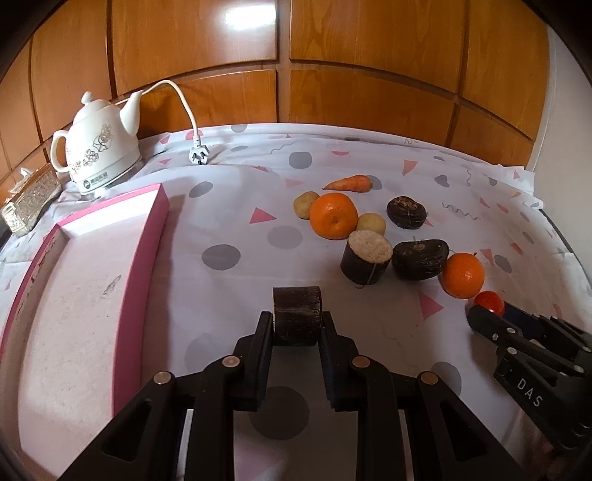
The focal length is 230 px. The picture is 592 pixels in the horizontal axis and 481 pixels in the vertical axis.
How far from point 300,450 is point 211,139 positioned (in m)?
0.449

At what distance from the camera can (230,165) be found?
26.5cm

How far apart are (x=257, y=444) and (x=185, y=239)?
16.4 cm

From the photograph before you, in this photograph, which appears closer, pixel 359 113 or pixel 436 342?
pixel 436 342

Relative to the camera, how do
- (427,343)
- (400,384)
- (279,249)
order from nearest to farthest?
1. (400,384)
2. (427,343)
3. (279,249)

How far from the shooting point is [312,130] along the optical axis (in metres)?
0.375

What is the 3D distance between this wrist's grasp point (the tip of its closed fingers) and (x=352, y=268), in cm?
5.7

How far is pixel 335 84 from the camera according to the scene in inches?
13.02

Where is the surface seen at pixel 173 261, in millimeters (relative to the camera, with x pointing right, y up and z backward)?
(-96, -3, -164)

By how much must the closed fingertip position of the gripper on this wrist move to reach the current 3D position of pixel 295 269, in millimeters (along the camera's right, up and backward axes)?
(1, 26, -38)

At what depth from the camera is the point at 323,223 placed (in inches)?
7.17

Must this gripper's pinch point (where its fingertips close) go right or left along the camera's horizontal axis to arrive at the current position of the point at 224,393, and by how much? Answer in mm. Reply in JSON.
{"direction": "left", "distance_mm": 22}

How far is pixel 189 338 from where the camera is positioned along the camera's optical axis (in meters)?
0.123

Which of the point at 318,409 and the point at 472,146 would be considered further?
the point at 472,146

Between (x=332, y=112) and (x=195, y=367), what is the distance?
0.453 m

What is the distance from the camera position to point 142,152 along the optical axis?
0.359 metres

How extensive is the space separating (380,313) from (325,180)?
0.613 feet

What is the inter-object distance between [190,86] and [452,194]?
19.91 inches

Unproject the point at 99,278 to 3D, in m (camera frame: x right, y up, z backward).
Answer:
(-0.176, -0.019, -0.150)

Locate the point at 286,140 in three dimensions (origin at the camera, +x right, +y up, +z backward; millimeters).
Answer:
(-12, 204, -360)

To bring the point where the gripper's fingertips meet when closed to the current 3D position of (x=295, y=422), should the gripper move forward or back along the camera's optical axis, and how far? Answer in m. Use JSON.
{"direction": "back", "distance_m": 0.037}

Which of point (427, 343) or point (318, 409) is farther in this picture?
point (427, 343)

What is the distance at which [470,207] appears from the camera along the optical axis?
10.36 inches

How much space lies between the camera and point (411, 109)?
13.77 inches

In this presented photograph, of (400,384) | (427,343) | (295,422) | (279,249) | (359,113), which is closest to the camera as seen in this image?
(400,384)

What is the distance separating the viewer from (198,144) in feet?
0.960

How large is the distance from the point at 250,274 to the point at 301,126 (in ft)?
1.090
